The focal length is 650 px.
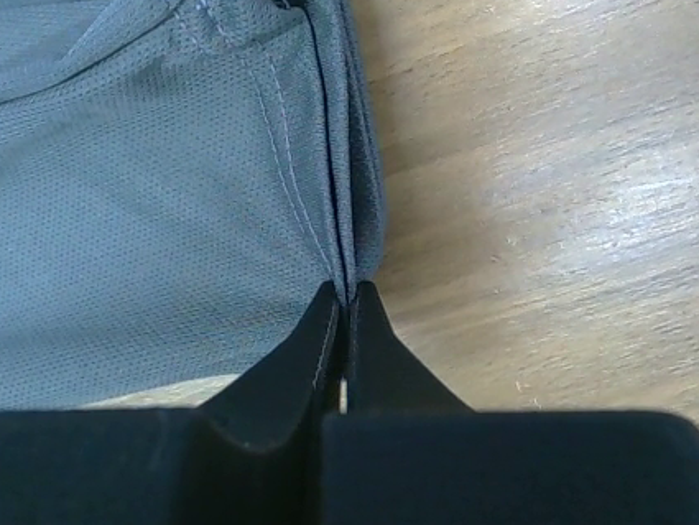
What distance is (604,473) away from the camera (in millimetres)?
32

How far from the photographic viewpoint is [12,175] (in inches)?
6.44

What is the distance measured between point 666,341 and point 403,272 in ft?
0.22

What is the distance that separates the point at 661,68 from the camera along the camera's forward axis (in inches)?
5.39

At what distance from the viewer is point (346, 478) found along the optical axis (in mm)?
33

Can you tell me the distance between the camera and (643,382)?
165mm

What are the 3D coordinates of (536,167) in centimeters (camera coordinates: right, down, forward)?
(4.4, -2.2, 14.9)

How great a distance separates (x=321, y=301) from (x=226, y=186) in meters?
0.04

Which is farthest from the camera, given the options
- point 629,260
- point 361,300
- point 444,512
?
point 629,260

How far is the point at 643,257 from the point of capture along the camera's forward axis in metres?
0.15

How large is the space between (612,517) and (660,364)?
149 mm

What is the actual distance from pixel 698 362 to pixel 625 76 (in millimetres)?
75

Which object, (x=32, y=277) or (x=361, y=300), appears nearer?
(x=361, y=300)

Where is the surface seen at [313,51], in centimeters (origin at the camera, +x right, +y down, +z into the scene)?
(-0.8, -4.6, 13.9)

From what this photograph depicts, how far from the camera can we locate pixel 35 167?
0.532 ft

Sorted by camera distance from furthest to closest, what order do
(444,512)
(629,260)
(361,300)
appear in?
(629,260)
(361,300)
(444,512)

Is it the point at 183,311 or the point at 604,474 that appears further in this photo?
the point at 183,311

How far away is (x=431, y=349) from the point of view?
0.17m

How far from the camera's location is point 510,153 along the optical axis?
0.15 metres

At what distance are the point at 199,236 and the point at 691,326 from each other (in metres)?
0.12

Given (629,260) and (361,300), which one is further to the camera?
(629,260)

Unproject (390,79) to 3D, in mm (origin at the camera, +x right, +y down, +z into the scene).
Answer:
(9, -42, 146)
